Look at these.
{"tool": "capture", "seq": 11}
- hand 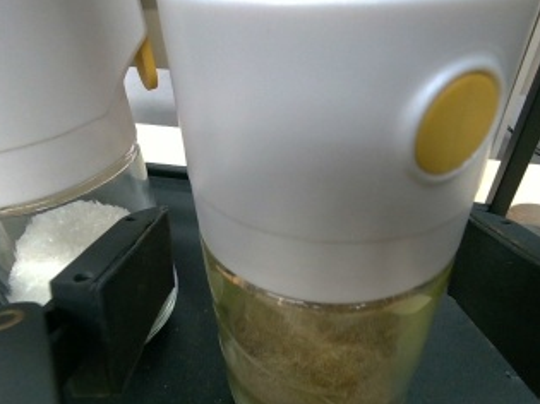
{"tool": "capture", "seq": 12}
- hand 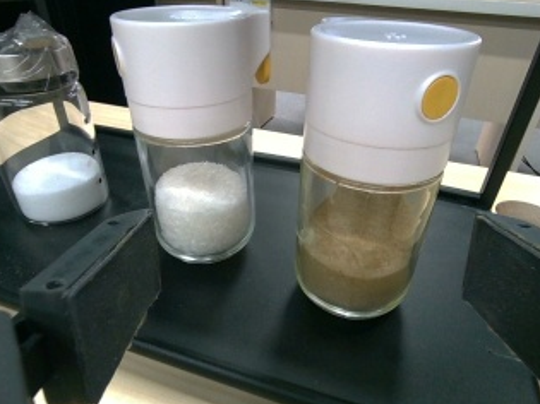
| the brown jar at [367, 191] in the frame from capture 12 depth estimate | 140 mm |
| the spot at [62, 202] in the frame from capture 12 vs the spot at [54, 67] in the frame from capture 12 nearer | the spot at [54, 67] in the frame from capture 12 |
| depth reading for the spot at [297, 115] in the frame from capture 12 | 2203 mm |
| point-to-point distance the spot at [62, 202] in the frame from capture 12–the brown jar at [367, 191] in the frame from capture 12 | 194 mm |
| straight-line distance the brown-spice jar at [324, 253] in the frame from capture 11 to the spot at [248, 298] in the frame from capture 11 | 18 mm |
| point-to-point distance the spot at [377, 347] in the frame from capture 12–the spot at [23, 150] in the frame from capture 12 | 220 mm |
